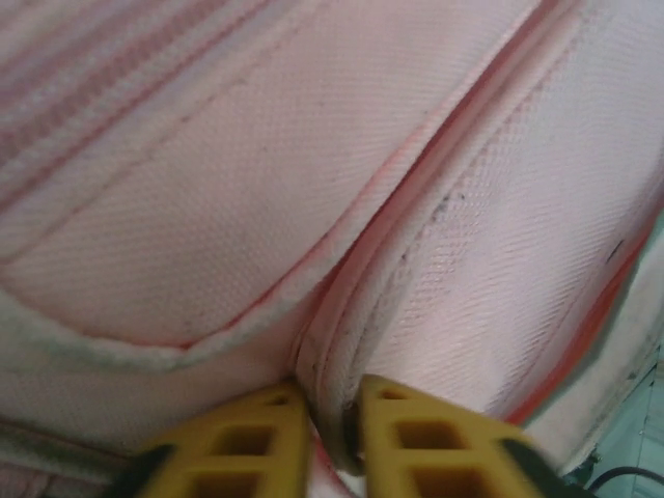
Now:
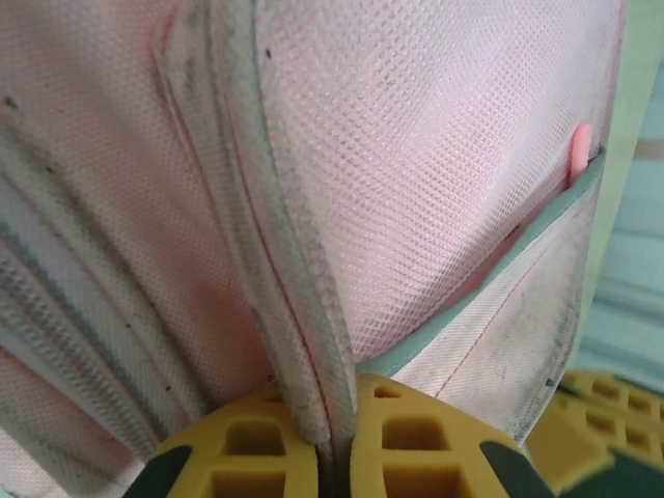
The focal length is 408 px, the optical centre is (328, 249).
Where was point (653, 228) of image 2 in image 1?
out of view
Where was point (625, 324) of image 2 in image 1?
out of view
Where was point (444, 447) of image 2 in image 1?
on the gripper
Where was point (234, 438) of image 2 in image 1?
on the gripper
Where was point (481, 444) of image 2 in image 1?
on the gripper
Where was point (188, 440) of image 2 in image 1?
on the gripper
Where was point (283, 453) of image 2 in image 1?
on the gripper
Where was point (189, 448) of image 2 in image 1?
on the gripper
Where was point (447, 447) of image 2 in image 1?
on the gripper
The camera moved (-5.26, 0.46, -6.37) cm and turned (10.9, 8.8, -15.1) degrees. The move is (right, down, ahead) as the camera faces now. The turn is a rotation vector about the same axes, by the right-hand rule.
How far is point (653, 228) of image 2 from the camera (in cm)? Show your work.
Match in image 1: out of view, so can't triangulate
Depth by eye ≈ 56.6 cm
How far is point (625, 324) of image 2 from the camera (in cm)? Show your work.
Match in image 1: out of view, so can't triangulate
Depth by eye ≈ 58.3 cm
